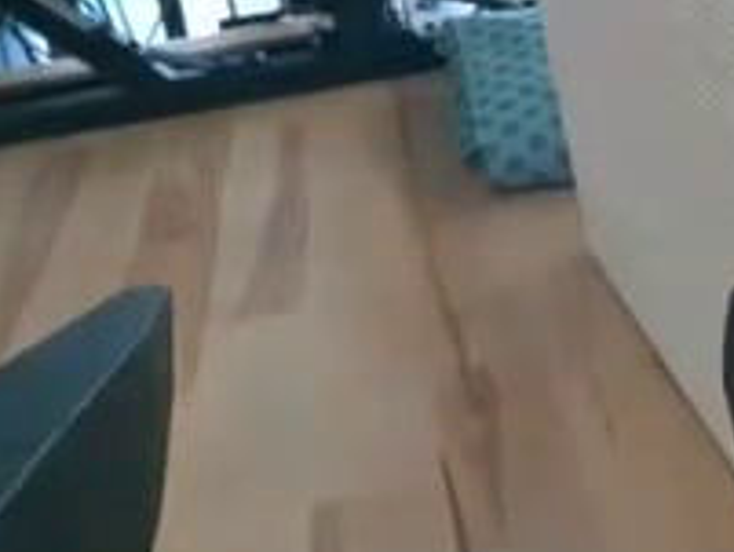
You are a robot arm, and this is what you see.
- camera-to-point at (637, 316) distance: 44.1 cm
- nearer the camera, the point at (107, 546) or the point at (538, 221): The point at (107, 546)
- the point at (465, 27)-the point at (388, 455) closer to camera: The point at (388, 455)
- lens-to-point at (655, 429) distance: 39.2 cm
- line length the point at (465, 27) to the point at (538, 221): 16.5 cm
